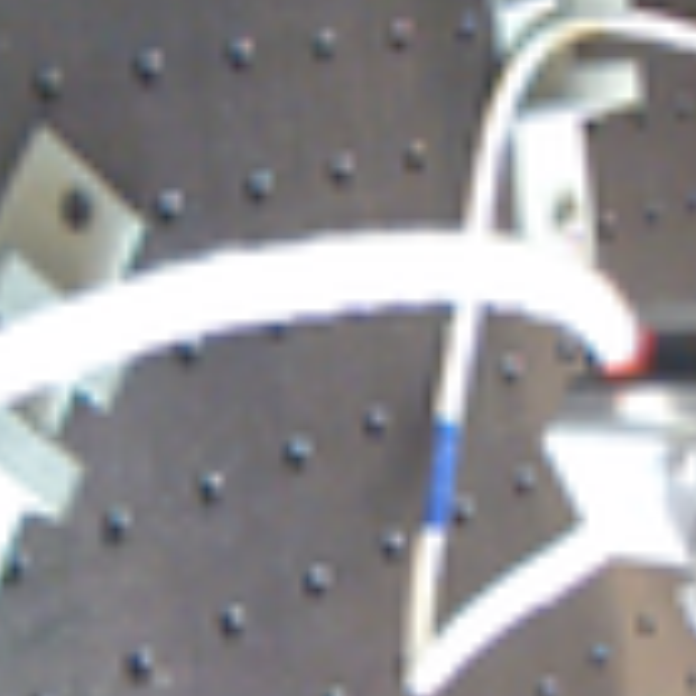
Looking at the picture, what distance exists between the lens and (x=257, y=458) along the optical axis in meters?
0.257

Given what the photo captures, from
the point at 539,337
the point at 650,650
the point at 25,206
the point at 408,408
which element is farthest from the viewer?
the point at 650,650

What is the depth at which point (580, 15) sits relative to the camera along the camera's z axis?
0.956 feet

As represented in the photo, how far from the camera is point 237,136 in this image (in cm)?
25.6

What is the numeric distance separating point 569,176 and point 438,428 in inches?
3.05

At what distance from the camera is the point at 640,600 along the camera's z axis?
34.3 cm

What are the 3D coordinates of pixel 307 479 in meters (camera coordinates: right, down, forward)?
(-0.010, 0.024, 0.266)

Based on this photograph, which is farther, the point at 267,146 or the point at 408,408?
the point at 408,408

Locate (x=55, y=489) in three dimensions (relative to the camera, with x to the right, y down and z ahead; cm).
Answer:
(-5.6, 2.0, 19.8)

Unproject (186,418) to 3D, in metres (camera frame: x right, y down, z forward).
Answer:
(-0.037, 0.012, 0.246)

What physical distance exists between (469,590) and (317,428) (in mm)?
62

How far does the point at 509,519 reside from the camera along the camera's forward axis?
0.307 meters

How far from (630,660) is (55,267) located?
21.3 centimetres

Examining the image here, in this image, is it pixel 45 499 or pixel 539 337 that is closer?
pixel 45 499

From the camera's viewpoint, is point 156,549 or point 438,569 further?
point 438,569

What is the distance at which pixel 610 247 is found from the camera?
33.4 centimetres

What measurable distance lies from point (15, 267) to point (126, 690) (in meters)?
0.082

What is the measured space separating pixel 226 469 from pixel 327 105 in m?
0.074

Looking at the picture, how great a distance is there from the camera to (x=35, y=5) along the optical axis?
226 millimetres

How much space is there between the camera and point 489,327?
0.997 ft

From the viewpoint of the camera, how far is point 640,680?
1.126ft

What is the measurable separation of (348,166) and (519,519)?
94 millimetres

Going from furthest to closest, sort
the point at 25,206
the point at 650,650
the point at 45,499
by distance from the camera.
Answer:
the point at 650,650 → the point at 25,206 → the point at 45,499
